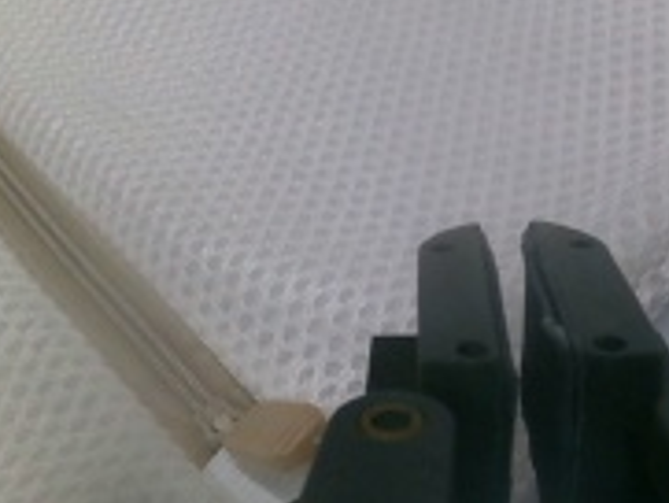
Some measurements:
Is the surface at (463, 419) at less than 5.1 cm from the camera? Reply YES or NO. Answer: NO.
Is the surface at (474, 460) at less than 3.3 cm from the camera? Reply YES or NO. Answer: NO.
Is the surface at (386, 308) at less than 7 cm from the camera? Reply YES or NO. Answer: NO.
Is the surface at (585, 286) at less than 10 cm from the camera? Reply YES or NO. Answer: YES.
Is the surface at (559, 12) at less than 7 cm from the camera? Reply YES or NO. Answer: NO.
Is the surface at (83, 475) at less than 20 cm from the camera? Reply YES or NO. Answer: YES.
